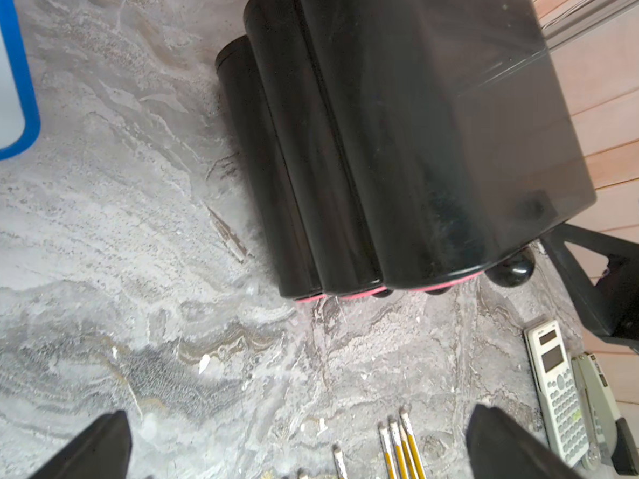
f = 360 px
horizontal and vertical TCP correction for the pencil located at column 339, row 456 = right 3.3 cm / down 22.2 cm
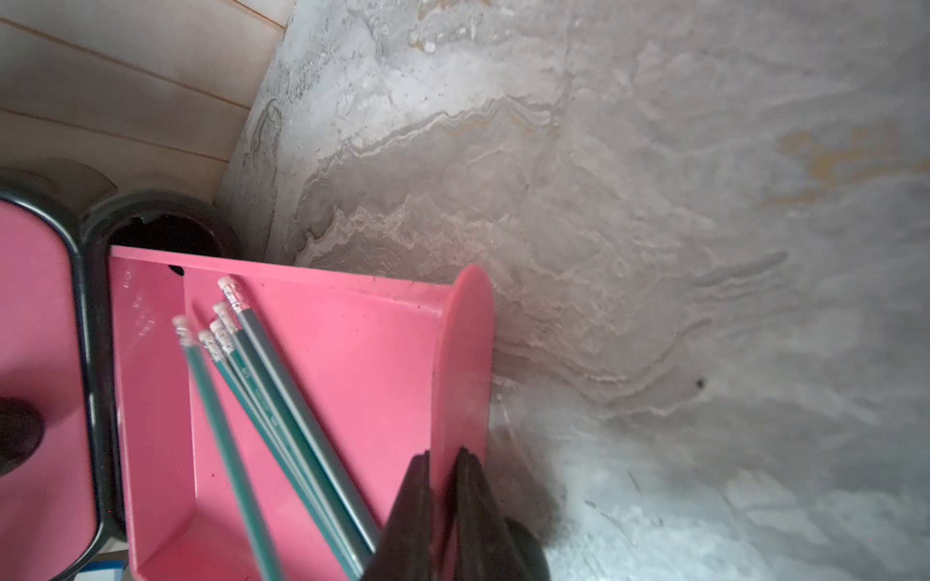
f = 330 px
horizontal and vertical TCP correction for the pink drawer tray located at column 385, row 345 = left 2.6 cm / up 0.9 cm
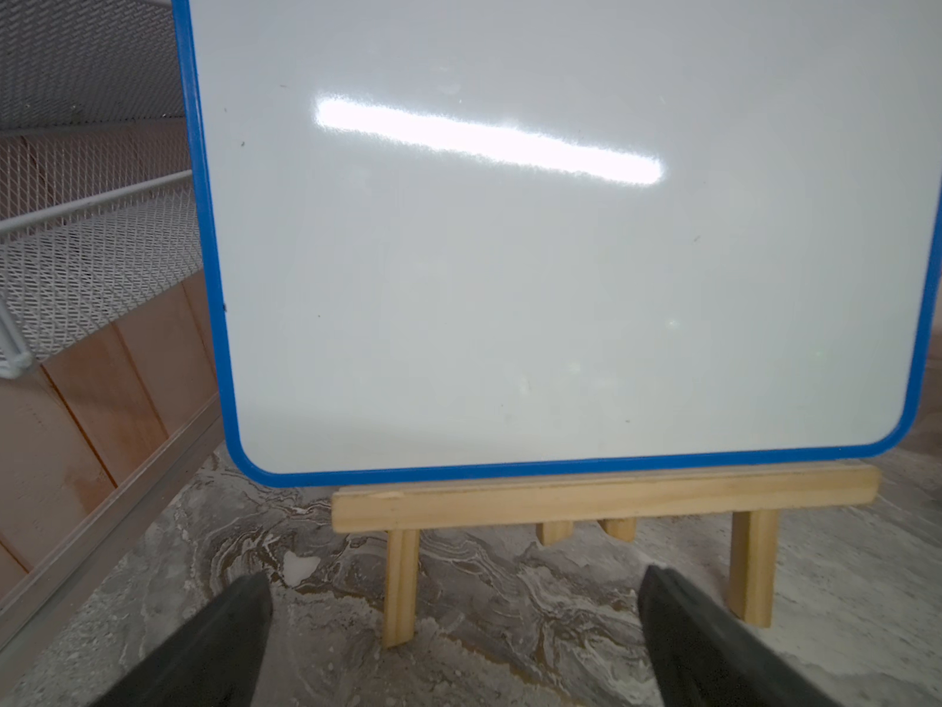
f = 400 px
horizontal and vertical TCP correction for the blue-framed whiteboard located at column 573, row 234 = right 3.9 cm / up 6.3 cm
